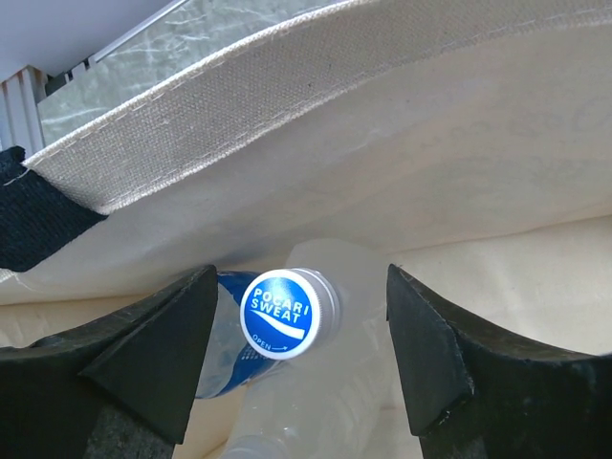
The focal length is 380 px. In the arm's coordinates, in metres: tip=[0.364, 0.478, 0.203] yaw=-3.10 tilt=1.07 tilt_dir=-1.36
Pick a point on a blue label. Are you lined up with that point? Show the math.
Blue label: at (277, 313)
Spot straight below the gripper: (300, 274)
Error right in the picture ≈ 0.001 m
Error up in the picture ≈ -0.014 m
Picture right, in the arm's axes = (cos(yaw), sin(yaw)) = (cos(-3.10), sin(-3.10)) = (-0.999, -0.042)
Picture up, in the arm's axes = (-sin(yaw), cos(yaw)) = (0.042, -0.999)
Move = error right · picture right + error up · picture up = 0.001 · (-0.999, -0.042) + (-0.014) · (0.042, -0.999) = (-0.002, 0.014) m
New position = tip + move = (0.364, 0.478) + (-0.002, 0.014) = (0.362, 0.492) m
Distance to move = √((-0.002)² + 0.014²) = 0.014 m
Lined up (within 0.02 m)? 0.014 < 0.02, so yes
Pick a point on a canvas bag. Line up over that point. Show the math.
Canvas bag: at (432, 134)
Spot straight below the gripper: (300, 274)
Error right in the picture ≈ 0.053 m
Error up in the picture ≈ 0.045 m
Picture right, in the arm's axes = (cos(yaw), sin(yaw)) = (cos(-3.10), sin(-3.10)) = (-0.999, -0.042)
Picture up, in the arm's axes = (-sin(yaw), cos(yaw)) = (0.042, -0.999)
Move = error right · picture right + error up · picture up = 0.053 · (-0.999, -0.042) + 0.045 · (0.042, -0.999) = (-0.051, -0.047) m
New position = tip + move = (0.364, 0.478) + (-0.051, -0.047) = (0.313, 0.431) m
Distance to move = √((-0.051)² + (-0.047)²) = 0.069 m
Already lined up (within 0.02 m)? 0.069 ≥ 0.02, so no
